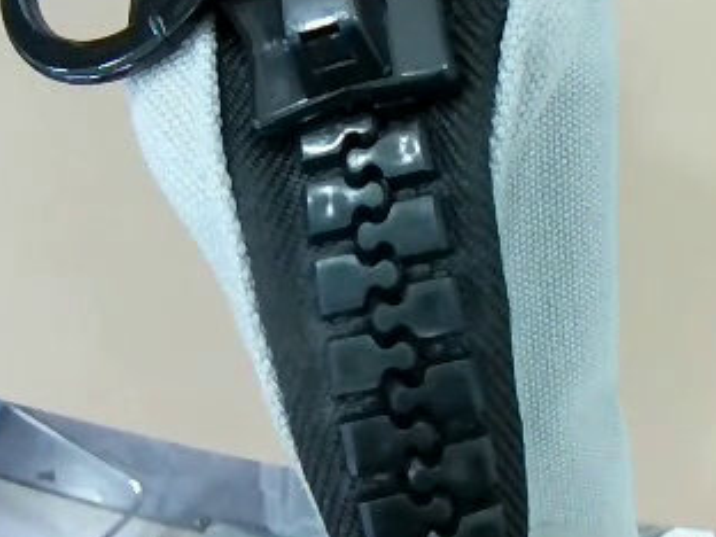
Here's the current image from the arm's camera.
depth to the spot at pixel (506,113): 3.4 inches
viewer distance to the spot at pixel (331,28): 3.0 inches
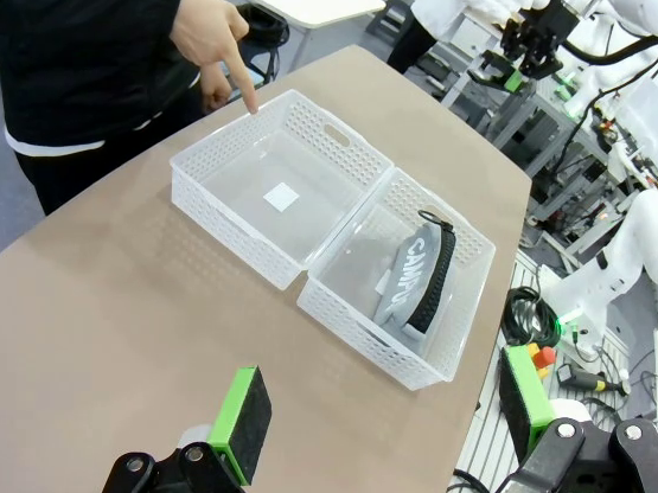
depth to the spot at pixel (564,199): 96.3 inches
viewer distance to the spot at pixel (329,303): 19.6 inches
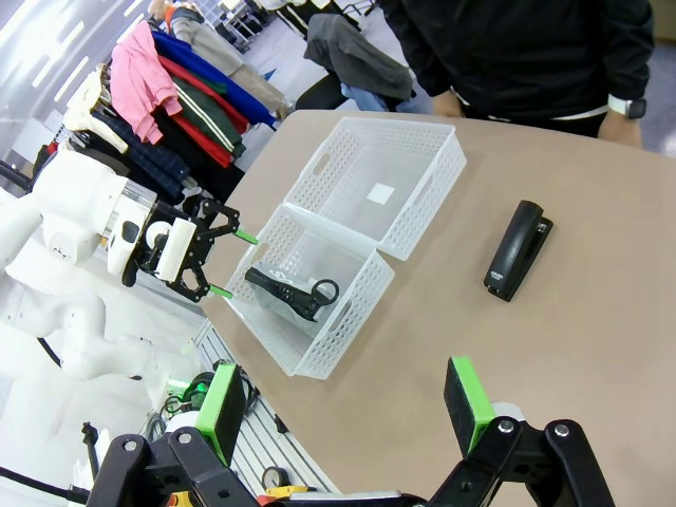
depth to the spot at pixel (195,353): 42.0 inches
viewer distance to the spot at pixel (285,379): 24.0 inches
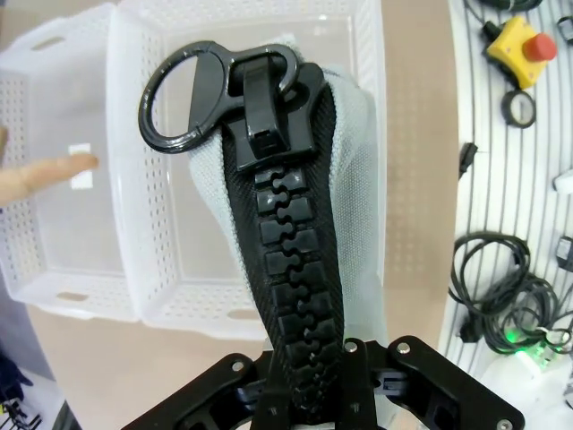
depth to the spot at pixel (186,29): 10.7 inches
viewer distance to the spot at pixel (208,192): 3.7 inches
